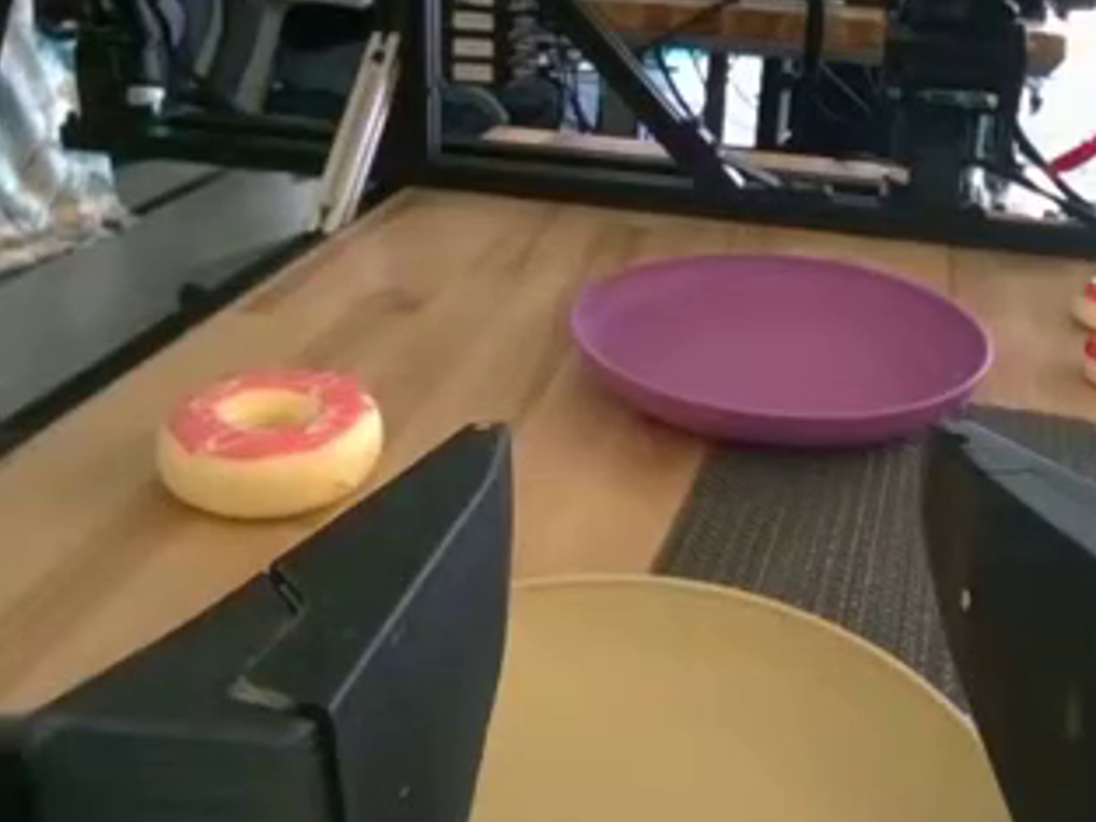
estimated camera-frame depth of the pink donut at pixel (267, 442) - 42.0 cm
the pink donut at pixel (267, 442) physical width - 8.1 cm
